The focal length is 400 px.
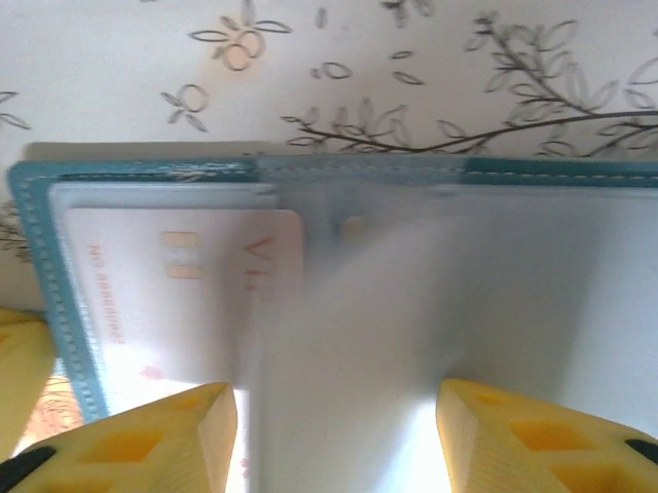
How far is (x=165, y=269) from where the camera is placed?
9.4 cm

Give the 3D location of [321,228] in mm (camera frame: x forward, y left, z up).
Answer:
(87, 2, 4)

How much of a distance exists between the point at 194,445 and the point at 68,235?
60 mm

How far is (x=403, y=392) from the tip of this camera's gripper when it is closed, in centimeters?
1.8

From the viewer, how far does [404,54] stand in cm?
7.6

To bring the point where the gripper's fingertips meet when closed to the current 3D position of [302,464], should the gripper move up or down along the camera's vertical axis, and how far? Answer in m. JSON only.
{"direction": "down", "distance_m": 0.026}

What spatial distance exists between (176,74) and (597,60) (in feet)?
0.27

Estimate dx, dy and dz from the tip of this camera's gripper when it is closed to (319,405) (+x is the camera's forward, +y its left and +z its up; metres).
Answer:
(0.010, 0.004, -0.005)

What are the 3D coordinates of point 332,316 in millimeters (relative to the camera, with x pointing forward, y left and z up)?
(94, 0, -16)

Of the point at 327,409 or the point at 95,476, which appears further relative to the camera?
the point at 327,409

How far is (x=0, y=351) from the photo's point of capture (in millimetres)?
91

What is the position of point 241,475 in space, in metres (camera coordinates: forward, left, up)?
(0.116, 0.027, -0.067)

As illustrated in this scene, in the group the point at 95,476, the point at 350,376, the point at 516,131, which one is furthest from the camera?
the point at 350,376

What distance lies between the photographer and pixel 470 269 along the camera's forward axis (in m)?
0.09

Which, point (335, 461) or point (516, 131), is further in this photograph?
point (335, 461)

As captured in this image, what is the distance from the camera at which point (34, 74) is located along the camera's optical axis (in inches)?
3.40

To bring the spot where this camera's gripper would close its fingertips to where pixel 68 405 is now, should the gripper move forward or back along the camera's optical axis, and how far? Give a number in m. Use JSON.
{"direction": "forward", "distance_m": 0.030}

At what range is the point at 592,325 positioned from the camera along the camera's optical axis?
8.9 centimetres

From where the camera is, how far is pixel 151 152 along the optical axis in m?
0.09

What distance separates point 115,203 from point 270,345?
49 millimetres

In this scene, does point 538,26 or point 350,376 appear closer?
point 538,26

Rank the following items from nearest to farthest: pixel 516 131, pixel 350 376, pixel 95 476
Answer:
pixel 95 476 → pixel 516 131 → pixel 350 376

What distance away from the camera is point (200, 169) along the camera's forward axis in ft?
0.28

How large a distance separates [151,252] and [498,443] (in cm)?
8.0

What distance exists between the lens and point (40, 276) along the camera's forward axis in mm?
99

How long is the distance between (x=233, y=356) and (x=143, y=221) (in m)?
0.04
